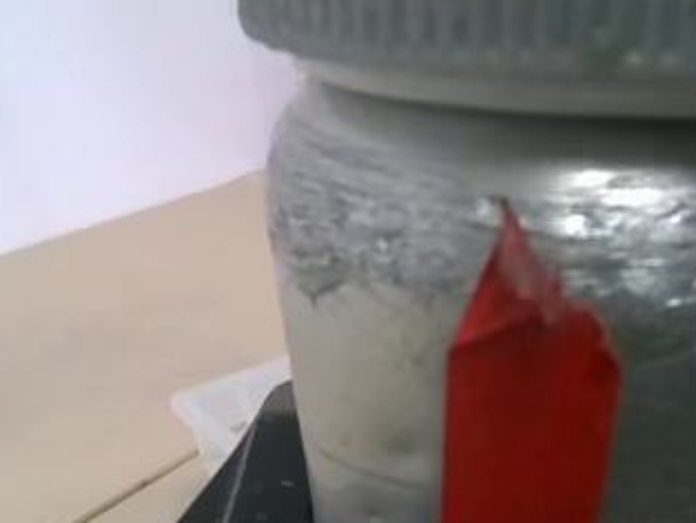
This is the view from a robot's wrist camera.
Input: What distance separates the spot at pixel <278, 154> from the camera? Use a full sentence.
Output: From the viewpoint of this photo, the spot at pixel <278, 154> is 6.4 cm away.
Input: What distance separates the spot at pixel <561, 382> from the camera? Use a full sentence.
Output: From the viewpoint of this photo, the spot at pixel <561, 382> is 5.2 cm away.
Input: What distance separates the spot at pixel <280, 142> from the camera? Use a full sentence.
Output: From the viewpoint of this photo, the spot at pixel <280, 142> is 6.4 cm away.
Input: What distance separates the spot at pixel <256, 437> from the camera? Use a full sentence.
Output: From the viewpoint of this photo, the spot at pixel <256, 437> is 7.5 cm away.
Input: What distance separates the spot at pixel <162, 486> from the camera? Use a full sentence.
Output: From the viewpoint of this photo, the spot at pixel <162, 486> is 29.5 cm away.
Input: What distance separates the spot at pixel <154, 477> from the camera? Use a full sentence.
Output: From the viewpoint of this photo, the spot at pixel <154, 477> is 30.1 cm away.
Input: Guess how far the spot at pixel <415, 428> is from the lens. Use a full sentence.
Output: The image puts the spot at pixel <415, 428> at a depth of 5.6 cm.
